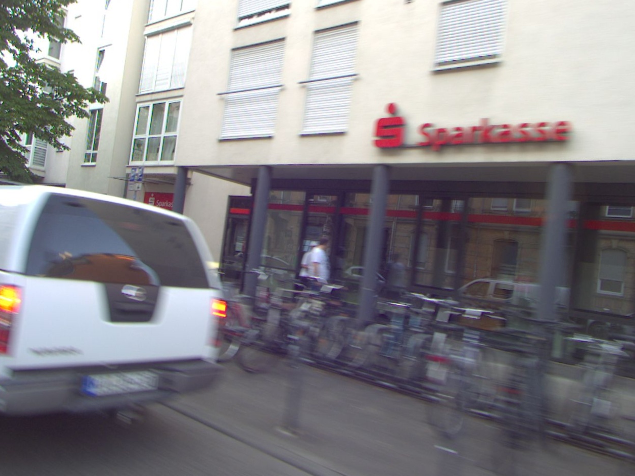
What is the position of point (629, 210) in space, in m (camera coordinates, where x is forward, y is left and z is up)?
(9.22, -5.52, 0.46)

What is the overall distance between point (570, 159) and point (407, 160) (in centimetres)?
274

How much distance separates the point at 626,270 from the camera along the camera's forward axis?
352 inches

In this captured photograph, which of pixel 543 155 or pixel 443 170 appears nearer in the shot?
pixel 543 155

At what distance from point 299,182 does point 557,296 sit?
23.6 ft

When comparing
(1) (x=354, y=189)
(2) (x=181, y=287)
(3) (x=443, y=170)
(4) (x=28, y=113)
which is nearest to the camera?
(2) (x=181, y=287)

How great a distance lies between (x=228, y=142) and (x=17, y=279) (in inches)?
397

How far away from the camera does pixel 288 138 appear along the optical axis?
447 inches

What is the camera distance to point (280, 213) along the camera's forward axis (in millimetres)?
15157

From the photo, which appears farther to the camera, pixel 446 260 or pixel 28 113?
pixel 28 113

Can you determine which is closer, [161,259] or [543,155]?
[161,259]

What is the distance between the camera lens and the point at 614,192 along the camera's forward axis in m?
9.05

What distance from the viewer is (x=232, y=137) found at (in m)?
12.6

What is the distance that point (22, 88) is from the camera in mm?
15807

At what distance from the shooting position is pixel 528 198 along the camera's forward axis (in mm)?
9958

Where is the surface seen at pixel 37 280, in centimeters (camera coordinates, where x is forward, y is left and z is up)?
(282, 161, -24)

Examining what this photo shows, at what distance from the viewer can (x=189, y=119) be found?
1360 cm

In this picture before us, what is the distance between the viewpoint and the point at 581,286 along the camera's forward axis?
932 centimetres

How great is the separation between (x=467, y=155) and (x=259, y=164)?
4.94m

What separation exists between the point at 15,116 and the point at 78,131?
7798mm

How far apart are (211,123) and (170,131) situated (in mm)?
6714

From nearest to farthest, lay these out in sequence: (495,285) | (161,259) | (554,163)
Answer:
(161,259) < (554,163) < (495,285)

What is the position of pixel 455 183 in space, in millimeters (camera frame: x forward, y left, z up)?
(10728, -2895, 1106)
